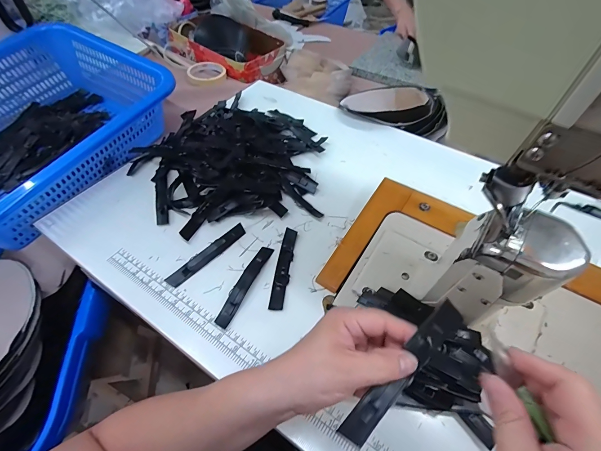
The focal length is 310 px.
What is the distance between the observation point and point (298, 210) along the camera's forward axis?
0.479 meters

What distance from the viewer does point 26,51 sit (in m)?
0.611

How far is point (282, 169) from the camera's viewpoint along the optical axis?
1.670 feet

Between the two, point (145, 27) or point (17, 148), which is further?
point (145, 27)

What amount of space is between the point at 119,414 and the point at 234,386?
13.3 cm

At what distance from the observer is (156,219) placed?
46.7cm

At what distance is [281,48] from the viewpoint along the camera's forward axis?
2.726 ft

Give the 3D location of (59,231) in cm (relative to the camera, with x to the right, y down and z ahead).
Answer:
(-35.9, 0.9, 46.8)

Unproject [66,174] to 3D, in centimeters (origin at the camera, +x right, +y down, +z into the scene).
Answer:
(-35.6, -7.8, 47.7)

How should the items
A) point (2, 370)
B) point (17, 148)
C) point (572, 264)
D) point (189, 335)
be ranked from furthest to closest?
1. point (17, 148)
2. point (2, 370)
3. point (189, 335)
4. point (572, 264)

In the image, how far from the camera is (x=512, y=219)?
0.207m

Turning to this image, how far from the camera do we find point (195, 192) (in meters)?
0.493

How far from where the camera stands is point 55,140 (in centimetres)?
60.5

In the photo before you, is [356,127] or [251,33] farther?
[251,33]

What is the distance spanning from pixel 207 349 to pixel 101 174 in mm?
389

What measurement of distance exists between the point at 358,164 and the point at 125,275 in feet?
1.318

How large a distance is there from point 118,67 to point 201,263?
2.083 feet

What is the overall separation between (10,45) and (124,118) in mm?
317

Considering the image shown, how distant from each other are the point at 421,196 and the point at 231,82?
58.3 centimetres

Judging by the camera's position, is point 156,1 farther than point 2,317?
Yes

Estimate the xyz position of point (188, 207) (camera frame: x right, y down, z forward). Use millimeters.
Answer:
(-175, -27, 487)

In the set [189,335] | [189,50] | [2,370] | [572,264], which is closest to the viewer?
[572,264]

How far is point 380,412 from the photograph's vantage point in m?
0.219
